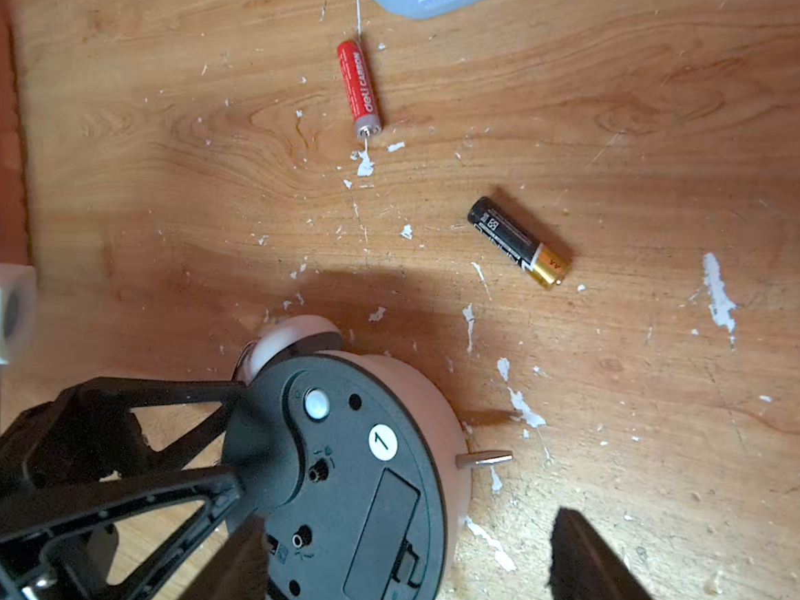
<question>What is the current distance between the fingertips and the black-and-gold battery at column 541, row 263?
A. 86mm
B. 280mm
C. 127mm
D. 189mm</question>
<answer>C</answer>
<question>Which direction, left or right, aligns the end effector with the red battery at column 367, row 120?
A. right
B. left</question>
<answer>B</answer>
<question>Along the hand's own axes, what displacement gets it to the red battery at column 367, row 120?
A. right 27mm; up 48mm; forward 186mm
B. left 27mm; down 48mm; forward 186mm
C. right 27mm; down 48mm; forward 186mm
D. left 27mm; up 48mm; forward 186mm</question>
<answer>D</answer>
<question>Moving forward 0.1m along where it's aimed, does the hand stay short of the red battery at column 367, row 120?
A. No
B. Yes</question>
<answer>B</answer>
